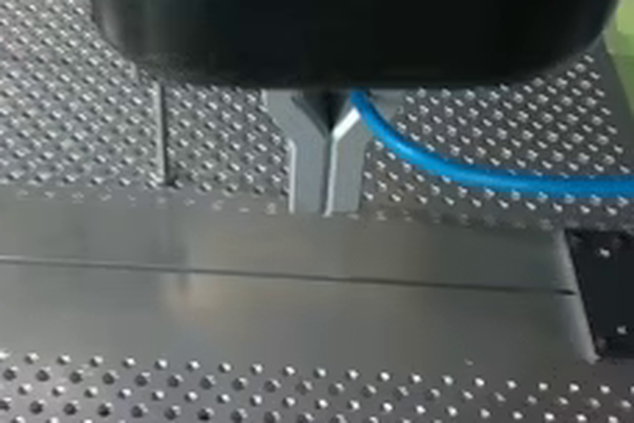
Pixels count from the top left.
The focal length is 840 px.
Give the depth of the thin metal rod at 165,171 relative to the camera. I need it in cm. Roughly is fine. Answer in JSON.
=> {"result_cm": 61}
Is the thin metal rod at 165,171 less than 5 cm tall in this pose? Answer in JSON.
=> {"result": false}
